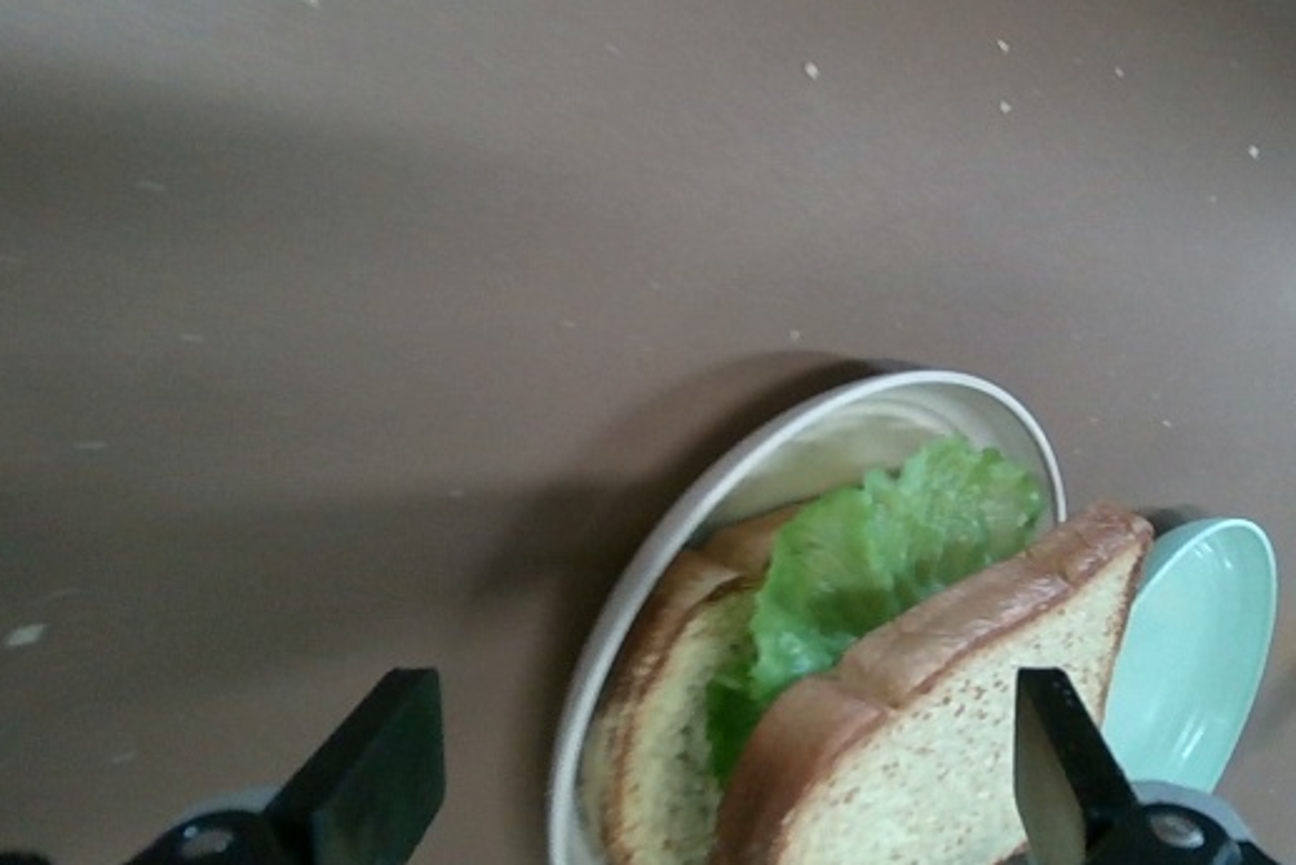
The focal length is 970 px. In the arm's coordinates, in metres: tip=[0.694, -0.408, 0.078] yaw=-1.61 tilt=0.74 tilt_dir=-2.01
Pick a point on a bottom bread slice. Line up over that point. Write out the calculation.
Bottom bread slice: pixel (871, 788)
Where the gripper would land: (511, 494)
Offset right in the image ~ 0.036 m
Offset up in the image ~ -0.050 m
Image right, in the arm's axes = (cos(yaw), sin(yaw)) = (cos(-1.61), sin(-1.61)) = (-0.039, -0.999)
Image up, in the arm's axes = (-sin(yaw), cos(yaw)) = (0.999, -0.039)
Move = offset right * image right + offset up * image up = 0.036 * (-0.039, -0.999) + (-0.050) * (0.999, -0.039) = (-0.051, -0.034) m
Target = tip + move = (0.694, -0.408) + (-0.051, -0.034) = (0.643, -0.442) m
Length of the move = sqrt((-0.051)**2 + (-0.034)**2) = 0.061 m
Lined up already (within 0.02 m)? 0.061 >= 0.02, so no
